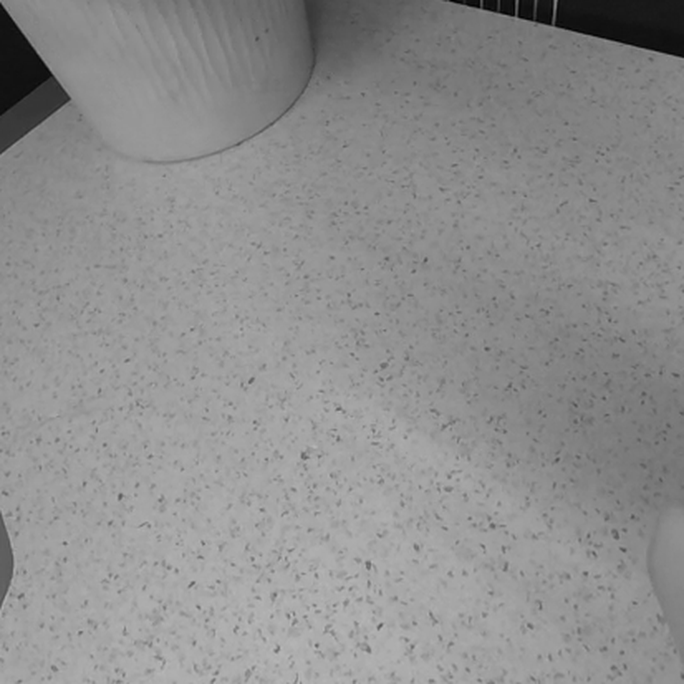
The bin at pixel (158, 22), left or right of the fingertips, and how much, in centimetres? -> left: 11.4 centimetres
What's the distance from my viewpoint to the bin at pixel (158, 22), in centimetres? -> 44.9 centimetres
